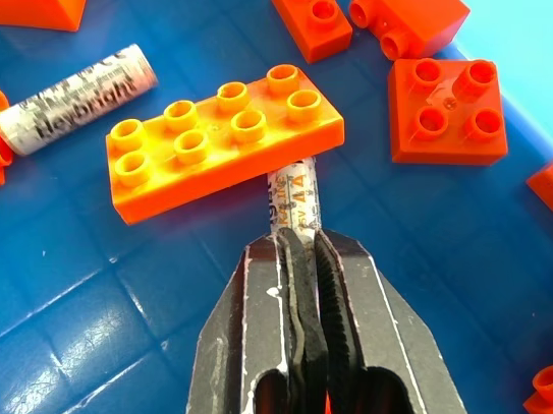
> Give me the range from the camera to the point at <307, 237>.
The distance from the camera to the point at <307, 237> is 9.8 centimetres.
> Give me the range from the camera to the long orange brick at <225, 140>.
The distance from the camera to the long orange brick at <225, 140> is 10.5 centimetres.
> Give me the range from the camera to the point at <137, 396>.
The distance from the camera to the point at <137, 396> is 10.1 centimetres.
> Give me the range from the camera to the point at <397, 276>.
The distance from the camera to the point at <397, 276> is 11.0 centimetres.
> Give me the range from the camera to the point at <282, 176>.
The distance from the camera to the point at <282, 176> is 11.0 centimetres.
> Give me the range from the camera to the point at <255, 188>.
The distance from the camera to the point at <255, 188> is 11.7 centimetres.
